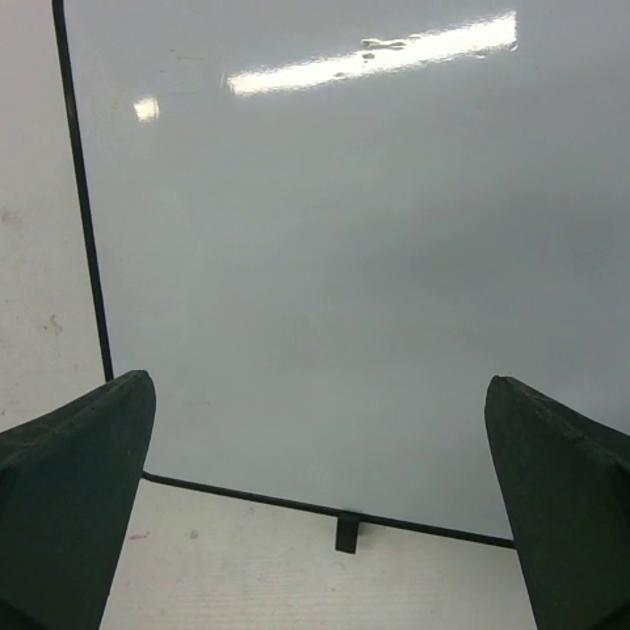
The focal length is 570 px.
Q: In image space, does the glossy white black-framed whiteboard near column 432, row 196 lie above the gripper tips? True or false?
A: True.
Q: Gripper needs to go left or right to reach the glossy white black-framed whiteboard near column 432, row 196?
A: Right.
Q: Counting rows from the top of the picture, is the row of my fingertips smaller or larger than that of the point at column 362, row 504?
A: Smaller.
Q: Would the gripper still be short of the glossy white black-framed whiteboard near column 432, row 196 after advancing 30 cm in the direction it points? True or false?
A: False.
